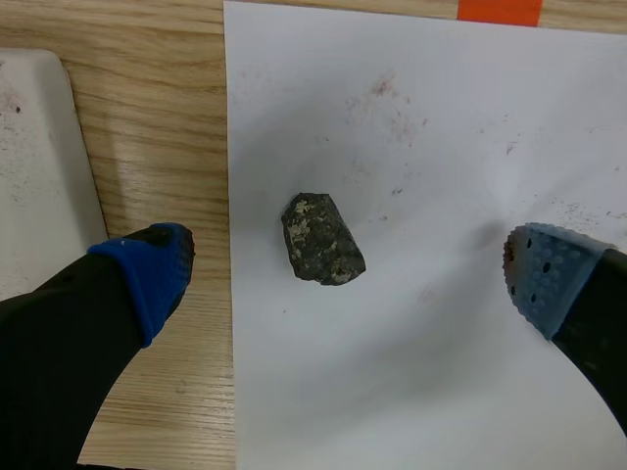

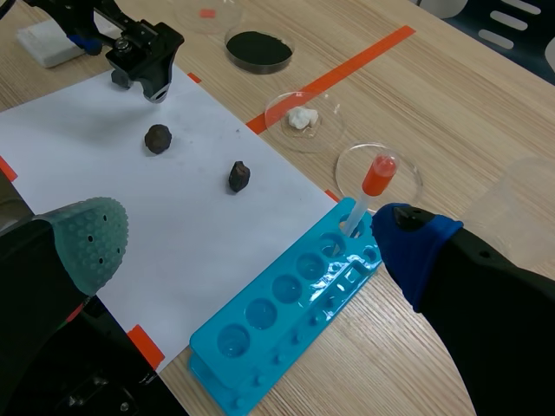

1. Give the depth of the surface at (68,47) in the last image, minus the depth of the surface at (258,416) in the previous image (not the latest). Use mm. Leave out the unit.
207
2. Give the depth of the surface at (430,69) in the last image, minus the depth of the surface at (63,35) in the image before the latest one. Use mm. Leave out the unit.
356
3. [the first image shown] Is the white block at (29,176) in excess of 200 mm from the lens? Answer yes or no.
no
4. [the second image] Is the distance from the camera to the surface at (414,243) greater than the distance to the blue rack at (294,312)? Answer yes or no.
no
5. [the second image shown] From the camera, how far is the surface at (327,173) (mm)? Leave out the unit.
349
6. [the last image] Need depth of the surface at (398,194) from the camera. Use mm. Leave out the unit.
347
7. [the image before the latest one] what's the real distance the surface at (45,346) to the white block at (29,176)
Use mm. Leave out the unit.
66
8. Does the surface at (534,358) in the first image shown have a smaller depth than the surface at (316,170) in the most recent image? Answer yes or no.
yes
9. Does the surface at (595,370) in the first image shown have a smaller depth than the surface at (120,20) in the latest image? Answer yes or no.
yes
